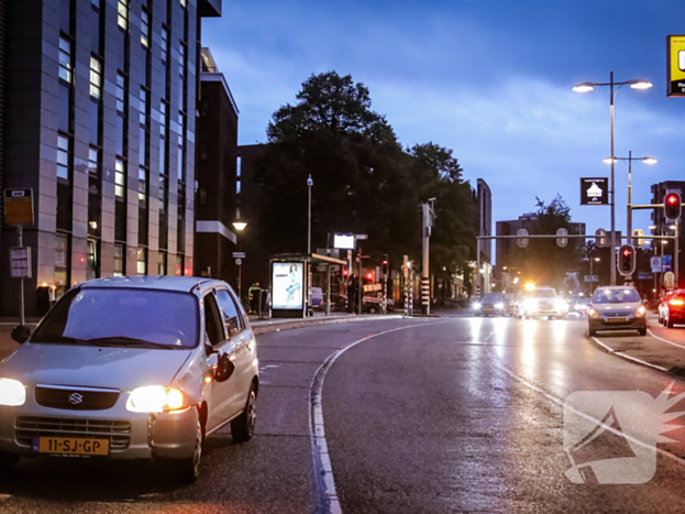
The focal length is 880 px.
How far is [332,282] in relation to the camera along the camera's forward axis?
50.9 meters

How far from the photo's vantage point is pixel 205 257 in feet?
222

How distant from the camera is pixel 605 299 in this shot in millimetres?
29201

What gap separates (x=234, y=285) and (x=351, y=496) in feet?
230

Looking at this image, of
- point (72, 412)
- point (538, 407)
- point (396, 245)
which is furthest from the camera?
point (396, 245)

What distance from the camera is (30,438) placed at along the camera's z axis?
253 inches

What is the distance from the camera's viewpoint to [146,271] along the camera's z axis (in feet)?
147

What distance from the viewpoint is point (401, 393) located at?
13.2 meters

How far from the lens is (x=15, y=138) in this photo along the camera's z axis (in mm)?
32709

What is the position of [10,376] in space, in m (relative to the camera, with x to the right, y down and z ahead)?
(-2.48, 0.89, 6.60)

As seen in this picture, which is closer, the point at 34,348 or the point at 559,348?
the point at 34,348

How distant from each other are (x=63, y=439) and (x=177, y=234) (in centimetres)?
4479

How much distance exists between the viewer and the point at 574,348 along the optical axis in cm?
2330

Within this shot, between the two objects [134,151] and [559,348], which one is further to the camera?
[134,151]

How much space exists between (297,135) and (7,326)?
1617 inches

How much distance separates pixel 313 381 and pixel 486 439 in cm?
627

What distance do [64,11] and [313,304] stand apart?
99.9 ft

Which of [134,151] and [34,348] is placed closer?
[34,348]

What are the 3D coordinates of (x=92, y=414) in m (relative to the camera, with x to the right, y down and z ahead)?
(-1.80, 1.14, 6.38)

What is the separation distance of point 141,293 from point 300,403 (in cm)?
482

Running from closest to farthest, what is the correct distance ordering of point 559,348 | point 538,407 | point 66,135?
1. point 538,407
2. point 559,348
3. point 66,135

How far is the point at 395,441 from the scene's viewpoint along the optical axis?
29.3 ft

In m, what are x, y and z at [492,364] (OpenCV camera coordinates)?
(3.09, 2.22, 18.14)
